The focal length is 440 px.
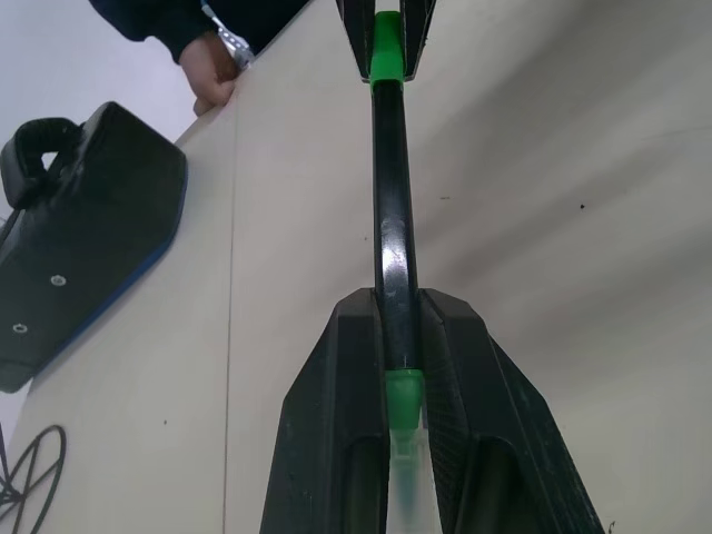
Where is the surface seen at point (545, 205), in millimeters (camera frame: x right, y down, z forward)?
(80, -28, 188)

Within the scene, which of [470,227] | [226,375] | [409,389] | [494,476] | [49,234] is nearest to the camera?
[494,476]

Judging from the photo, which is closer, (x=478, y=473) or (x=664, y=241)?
(x=478, y=473)

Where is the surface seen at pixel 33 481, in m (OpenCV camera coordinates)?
(-0.321, 0.209, 0.431)

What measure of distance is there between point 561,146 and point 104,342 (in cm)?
48.5

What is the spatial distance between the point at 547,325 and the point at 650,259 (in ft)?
0.133

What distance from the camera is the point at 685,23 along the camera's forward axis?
18.8cm

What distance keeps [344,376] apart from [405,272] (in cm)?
3.6

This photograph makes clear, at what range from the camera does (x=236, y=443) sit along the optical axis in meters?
0.258

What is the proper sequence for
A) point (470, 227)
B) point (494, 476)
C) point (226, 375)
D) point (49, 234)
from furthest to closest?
point (49, 234), point (226, 375), point (470, 227), point (494, 476)

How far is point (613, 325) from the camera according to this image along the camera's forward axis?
14.8cm

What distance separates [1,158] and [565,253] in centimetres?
55.0

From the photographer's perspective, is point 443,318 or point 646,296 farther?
point 646,296

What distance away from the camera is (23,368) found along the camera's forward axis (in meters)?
0.557

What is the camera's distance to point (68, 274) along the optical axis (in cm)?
47.0

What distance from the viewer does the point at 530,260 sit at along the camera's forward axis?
0.593 ft

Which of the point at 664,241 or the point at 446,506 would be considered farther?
the point at 664,241

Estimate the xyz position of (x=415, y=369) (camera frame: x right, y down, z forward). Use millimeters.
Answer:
(11, 20, 86)

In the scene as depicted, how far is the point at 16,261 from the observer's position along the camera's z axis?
1.478ft

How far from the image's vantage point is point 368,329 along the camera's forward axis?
0.077 meters

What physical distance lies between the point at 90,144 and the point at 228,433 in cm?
35.5

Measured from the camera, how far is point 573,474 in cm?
5.8

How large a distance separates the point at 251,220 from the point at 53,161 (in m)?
0.275
